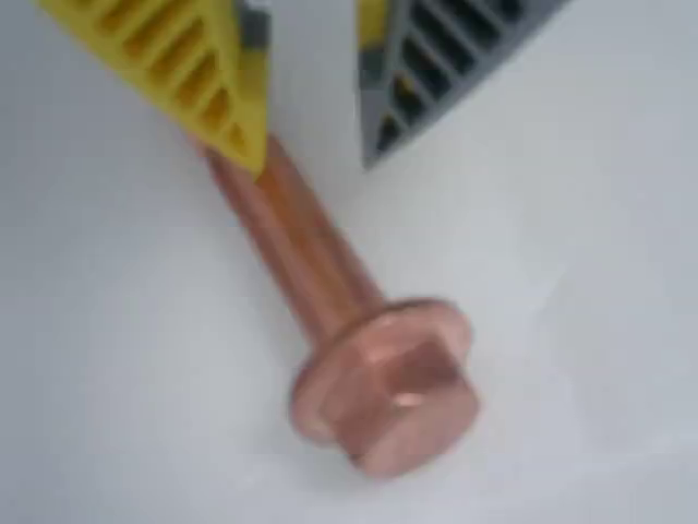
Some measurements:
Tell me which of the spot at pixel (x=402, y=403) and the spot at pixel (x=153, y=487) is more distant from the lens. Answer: The spot at pixel (x=153, y=487)
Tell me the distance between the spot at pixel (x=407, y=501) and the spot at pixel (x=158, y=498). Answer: 8.1 centimetres
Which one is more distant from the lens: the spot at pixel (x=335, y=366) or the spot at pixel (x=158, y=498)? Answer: The spot at pixel (x=158, y=498)
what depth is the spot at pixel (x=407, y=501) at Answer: 16.9 centimetres
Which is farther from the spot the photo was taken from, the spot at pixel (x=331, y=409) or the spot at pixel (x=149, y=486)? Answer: The spot at pixel (x=149, y=486)
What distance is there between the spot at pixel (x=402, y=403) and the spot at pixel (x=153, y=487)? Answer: 9.2 centimetres
